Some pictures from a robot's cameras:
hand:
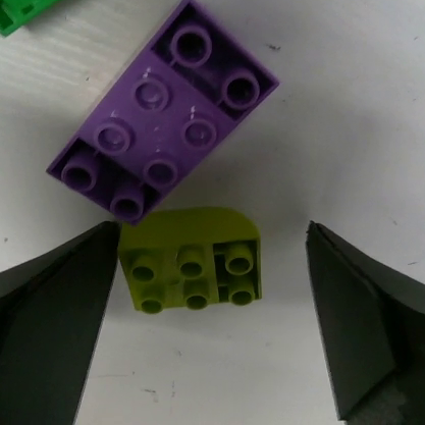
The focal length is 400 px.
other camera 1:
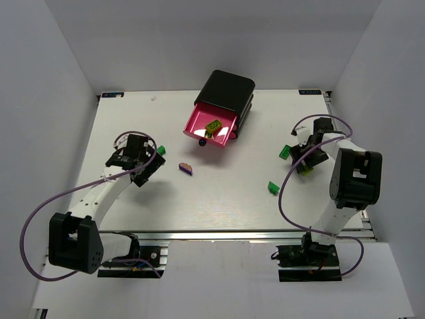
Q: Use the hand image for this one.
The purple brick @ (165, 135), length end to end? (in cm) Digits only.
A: 6.0
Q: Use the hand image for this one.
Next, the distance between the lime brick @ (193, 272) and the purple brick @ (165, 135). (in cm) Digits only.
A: 5.1
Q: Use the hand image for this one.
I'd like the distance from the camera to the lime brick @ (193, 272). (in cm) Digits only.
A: 13.4
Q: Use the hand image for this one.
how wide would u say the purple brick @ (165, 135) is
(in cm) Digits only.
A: 3.0
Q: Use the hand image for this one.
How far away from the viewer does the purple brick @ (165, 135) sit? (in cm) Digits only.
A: 10.7
